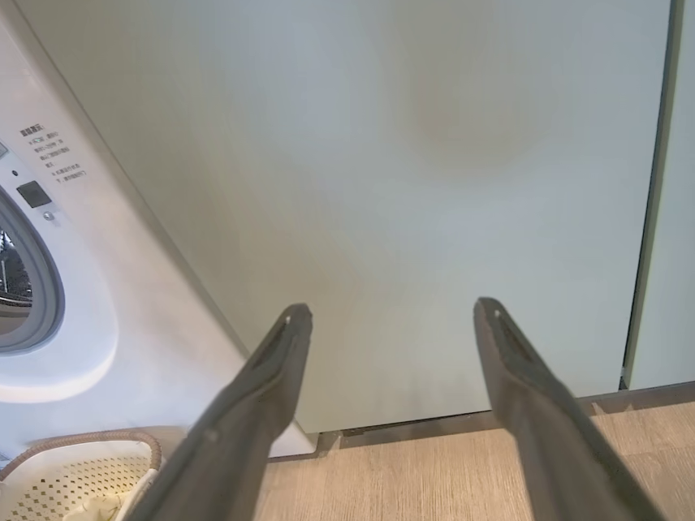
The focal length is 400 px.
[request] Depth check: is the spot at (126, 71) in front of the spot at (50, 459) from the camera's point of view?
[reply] Yes.
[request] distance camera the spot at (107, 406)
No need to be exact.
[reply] 55 cm.
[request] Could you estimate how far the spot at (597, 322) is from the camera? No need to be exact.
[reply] 39 cm.
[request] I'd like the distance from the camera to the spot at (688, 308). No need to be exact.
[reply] 36 cm.
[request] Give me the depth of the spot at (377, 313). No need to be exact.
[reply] 40 cm.
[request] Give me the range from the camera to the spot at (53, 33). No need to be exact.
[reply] 28 cm.
